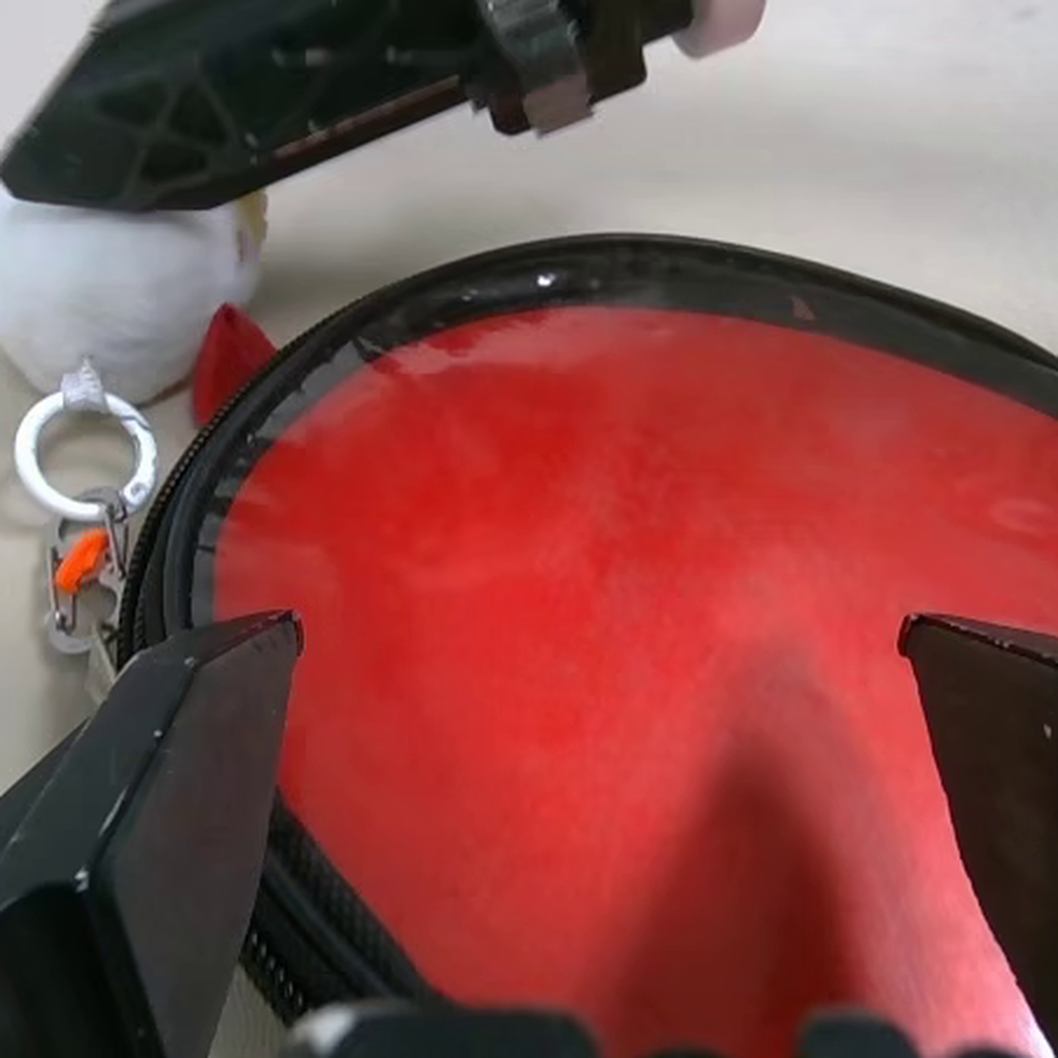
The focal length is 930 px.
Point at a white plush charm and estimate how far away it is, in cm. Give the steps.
Pixel: (108, 293)
Edges: (109, 384), (125, 216)
Apparent span = sqrt((125 - 109)**2 + (384 - 216)**2) = 169 px
True span ~ 2.9 cm
Distance from the camera = focal length * true span / apparent span = 930 * 2.9 / 169 = 16.0 cm
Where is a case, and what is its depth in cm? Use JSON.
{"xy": [718, 631], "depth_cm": 13.2}
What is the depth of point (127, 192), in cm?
14.4
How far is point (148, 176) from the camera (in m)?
0.143
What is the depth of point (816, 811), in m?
0.117
